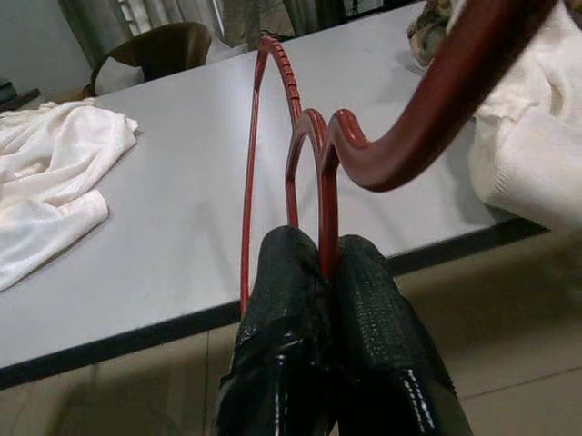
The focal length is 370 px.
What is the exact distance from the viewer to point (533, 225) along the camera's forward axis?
20.3cm

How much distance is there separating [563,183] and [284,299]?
166mm

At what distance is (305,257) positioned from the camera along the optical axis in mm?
73

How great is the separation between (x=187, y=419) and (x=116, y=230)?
78.5cm

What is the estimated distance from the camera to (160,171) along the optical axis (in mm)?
362

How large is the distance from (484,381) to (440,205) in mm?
793

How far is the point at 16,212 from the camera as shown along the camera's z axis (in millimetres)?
271

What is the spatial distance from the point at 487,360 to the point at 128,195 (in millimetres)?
882

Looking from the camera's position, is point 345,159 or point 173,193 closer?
point 345,159

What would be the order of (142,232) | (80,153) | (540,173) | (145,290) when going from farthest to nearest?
(80,153) > (142,232) > (145,290) > (540,173)

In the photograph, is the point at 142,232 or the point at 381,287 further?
the point at 142,232

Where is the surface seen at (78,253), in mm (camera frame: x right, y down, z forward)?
(-157, 30, 268)

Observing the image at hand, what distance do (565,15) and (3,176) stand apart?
1.570 ft

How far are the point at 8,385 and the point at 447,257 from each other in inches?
9.90

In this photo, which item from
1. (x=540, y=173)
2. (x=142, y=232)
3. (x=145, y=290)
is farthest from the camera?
(x=142, y=232)

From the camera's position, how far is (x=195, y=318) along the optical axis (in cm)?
20.0

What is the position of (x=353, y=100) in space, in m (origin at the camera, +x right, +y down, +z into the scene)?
(0.066, -0.122, 0.401)

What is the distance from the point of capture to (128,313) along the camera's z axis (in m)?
0.207

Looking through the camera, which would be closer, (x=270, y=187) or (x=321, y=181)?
(x=321, y=181)

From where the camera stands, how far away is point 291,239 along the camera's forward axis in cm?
7.9

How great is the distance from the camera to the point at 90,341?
19.6 centimetres

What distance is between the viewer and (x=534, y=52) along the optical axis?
0.252 meters

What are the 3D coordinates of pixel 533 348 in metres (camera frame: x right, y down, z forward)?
(0.560, 0.317, 0.855)
